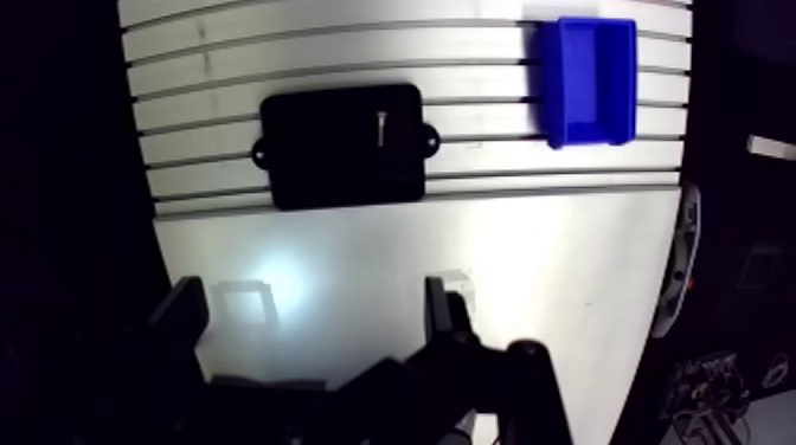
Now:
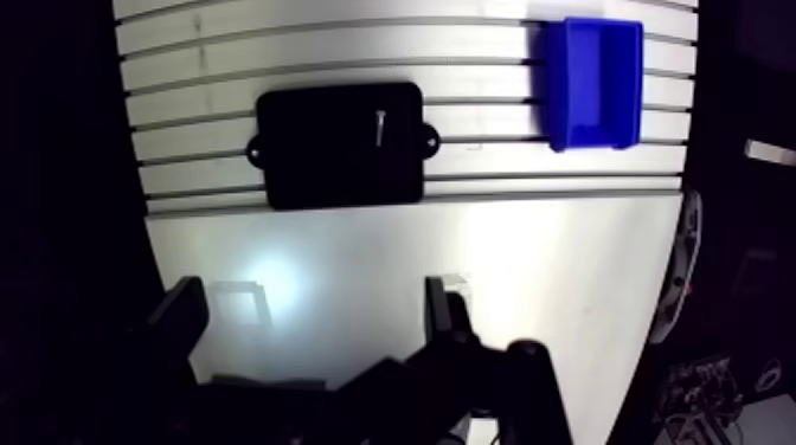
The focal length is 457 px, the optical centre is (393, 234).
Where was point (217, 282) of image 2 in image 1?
[224, 282]
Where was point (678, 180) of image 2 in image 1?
[676, 175]
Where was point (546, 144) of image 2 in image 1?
[544, 142]
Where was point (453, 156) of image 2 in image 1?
[453, 155]
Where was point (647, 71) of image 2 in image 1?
[641, 68]
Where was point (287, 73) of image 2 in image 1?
[290, 77]
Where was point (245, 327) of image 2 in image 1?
[253, 326]
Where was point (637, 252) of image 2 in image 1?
[637, 247]
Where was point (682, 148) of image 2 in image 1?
[680, 143]
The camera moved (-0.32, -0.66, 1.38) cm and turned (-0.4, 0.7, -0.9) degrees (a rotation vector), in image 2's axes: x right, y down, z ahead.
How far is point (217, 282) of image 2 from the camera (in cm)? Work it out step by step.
Match in image 1: (224, 282)
Lens distortion: too large to triangulate
Depth by eye ≈ 62.3 cm
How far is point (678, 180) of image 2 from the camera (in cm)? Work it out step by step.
Match in image 1: (676, 175)
Lens distortion: too large to triangulate
Depth by eye ≈ 59.2 cm
